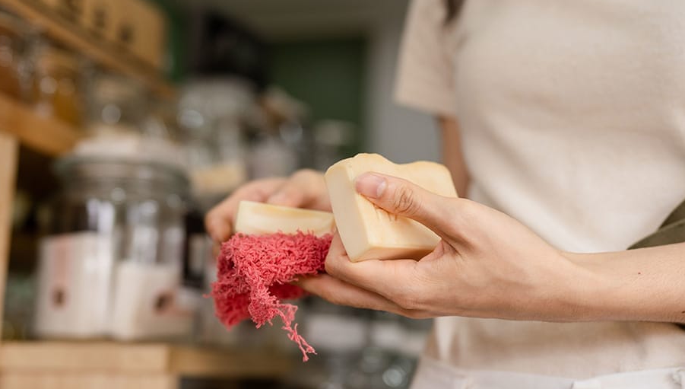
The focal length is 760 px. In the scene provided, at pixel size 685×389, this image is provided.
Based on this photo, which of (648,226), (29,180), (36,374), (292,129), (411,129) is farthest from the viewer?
(411,129)

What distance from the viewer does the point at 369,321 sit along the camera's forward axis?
1.96 meters

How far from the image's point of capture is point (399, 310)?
1.99 ft

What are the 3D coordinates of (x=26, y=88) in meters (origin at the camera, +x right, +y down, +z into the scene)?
(-0.49, -0.17, 1.21)

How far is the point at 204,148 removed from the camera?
5.70 feet

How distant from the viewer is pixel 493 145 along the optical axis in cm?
82

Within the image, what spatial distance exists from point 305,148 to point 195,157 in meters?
0.60

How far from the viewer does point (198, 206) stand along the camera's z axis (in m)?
1.53

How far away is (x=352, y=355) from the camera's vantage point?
1.81 metres

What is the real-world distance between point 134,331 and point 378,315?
1.00 metres

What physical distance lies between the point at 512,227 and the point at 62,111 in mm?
1065

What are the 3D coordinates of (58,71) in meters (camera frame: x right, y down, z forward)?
(-0.51, -0.22, 1.38)

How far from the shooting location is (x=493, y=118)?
816 millimetres

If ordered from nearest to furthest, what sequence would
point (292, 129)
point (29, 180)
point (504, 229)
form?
point (504, 229), point (29, 180), point (292, 129)

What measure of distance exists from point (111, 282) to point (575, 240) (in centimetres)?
71

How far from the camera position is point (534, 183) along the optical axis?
2.54ft

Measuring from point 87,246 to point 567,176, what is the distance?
72 centimetres

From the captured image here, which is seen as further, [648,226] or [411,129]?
[411,129]

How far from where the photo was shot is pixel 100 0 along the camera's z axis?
1.56 m

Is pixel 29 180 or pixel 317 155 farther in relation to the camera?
pixel 317 155

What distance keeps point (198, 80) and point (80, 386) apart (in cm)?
130

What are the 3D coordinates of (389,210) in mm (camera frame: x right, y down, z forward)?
(35, 12, 566)

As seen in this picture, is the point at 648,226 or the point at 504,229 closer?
the point at 504,229
